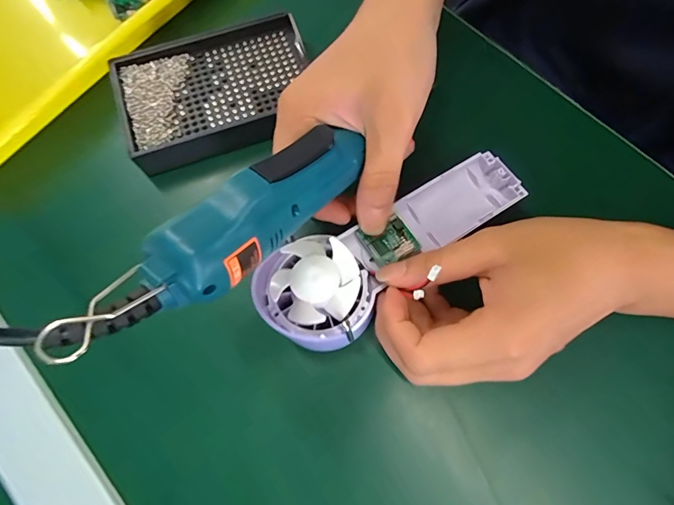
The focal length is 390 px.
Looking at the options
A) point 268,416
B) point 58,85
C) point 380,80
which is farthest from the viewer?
point 268,416

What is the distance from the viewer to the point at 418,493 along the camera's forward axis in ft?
1.268

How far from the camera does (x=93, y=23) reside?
1.203 feet

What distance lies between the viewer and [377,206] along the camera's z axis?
0.217 meters

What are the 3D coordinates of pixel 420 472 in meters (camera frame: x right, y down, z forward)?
(0.090, 0.233, 0.403)

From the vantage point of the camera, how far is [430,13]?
0.645 feet

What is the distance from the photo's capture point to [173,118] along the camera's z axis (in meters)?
0.292

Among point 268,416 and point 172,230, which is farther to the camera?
point 268,416

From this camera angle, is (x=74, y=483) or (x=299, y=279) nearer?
(x=299, y=279)

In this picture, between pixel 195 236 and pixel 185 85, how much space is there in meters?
0.198

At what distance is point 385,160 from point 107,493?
1.082ft

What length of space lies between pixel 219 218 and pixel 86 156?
0.711ft

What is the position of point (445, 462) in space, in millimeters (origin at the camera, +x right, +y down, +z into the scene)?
(115, 220, 396)

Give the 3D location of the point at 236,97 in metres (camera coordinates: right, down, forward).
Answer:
(-0.072, -0.114, 0.296)

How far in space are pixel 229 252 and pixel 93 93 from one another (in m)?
0.253

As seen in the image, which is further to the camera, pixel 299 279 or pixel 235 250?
pixel 299 279

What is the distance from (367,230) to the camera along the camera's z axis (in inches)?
8.72

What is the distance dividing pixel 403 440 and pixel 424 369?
12.34 inches

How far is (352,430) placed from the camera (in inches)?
18.89

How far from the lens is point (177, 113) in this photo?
29.4cm

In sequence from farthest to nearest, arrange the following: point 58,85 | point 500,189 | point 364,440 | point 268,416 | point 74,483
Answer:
point 268,416
point 364,440
point 74,483
point 58,85
point 500,189

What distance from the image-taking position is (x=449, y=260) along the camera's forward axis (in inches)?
7.72

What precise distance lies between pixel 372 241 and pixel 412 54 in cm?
10.3
